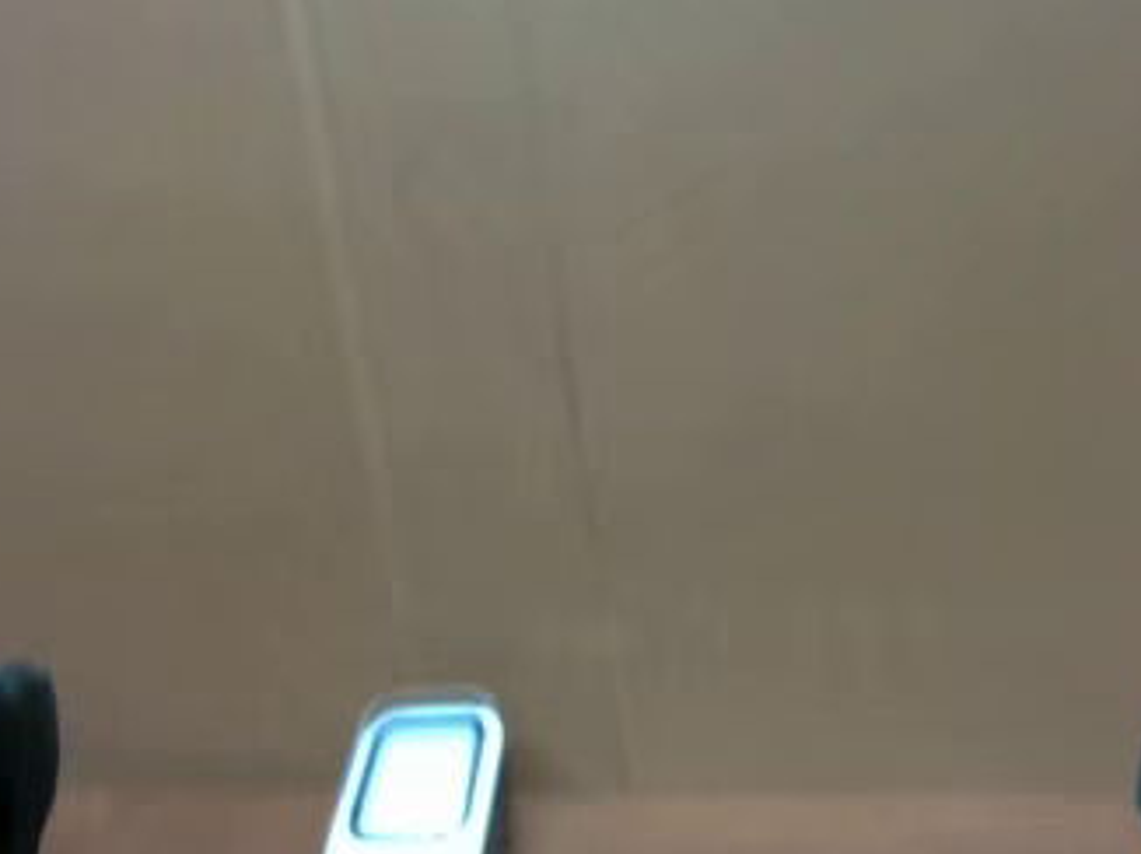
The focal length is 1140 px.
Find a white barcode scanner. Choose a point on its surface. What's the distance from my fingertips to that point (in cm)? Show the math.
Where the fingertips would meet: pixel (603, 726), depth ≈ 9.5 cm
White barcode scanner: pixel (418, 827), depth ≈ 62.9 cm
Ahead = object depth − fingertip depth = 62.9 − 9.5 = 53.4 cm
Right of the fingertips ≈ -10.4 cm
Down from the fingertips ≈ 25.4 cm
Total distance = √(ahead² + right² + down²) = √(53.4² + (-10.4)² + 25.4²) = 60.0 cm
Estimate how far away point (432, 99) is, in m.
0.676
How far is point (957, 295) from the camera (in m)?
0.636
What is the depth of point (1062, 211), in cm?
61.3
